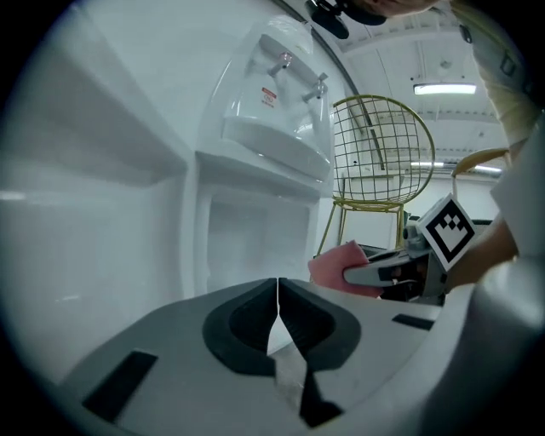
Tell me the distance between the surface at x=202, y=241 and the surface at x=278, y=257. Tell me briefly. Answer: The distance is about 26.8 cm.
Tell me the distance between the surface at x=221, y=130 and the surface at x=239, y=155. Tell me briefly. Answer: The distance is about 3.8 cm.
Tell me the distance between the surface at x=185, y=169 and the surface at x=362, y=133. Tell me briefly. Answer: The distance is about 334.3 cm.
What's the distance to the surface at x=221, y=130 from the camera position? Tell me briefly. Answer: It's 12.9 cm away.
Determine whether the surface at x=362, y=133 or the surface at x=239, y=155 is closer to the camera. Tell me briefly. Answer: the surface at x=239, y=155
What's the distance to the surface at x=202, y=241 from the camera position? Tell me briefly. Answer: 16.2 cm from the camera.
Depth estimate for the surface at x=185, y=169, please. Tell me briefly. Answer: Approximately 10.9 cm.
